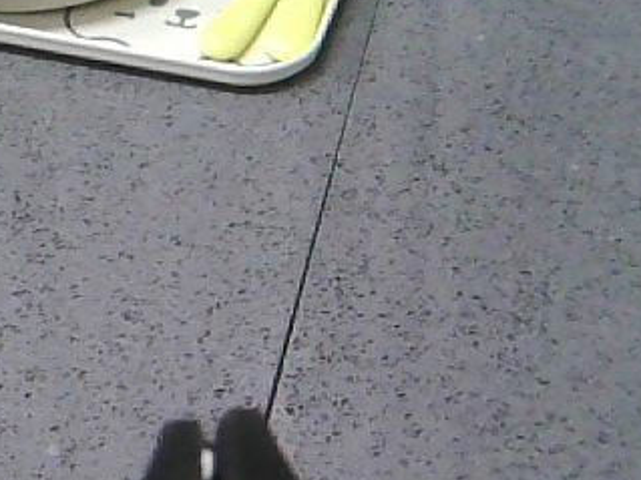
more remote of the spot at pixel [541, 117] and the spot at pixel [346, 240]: The spot at pixel [541, 117].
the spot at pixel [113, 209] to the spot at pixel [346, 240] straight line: 9.3 cm.
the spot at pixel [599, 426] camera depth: 33.3 cm.
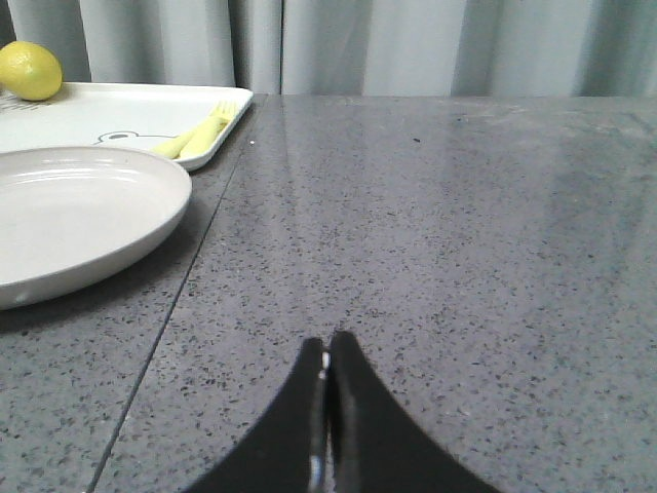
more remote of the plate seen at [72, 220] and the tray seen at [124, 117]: The tray.
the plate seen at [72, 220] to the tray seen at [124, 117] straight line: 24.6 cm.
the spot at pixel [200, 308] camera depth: 26.2 cm.
